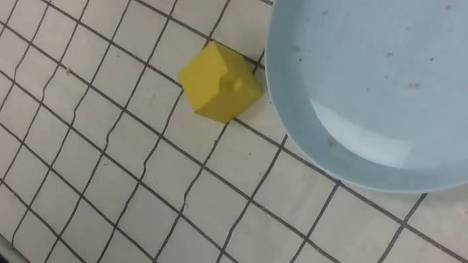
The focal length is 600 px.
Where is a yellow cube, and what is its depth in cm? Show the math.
Location: (216, 79)
Edge pixels: (196, 57), (241, 112)
Size in the image = sqrt((241 - 196)^2 + (112 - 57)^2) = 71 px
Real size: about 4.6 cm
Depth = focal length * real size / size in the image = 600 * 4.6 / 71 = 38.9 cm
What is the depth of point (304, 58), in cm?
38.7
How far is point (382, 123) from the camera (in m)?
0.352
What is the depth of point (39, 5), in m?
0.559
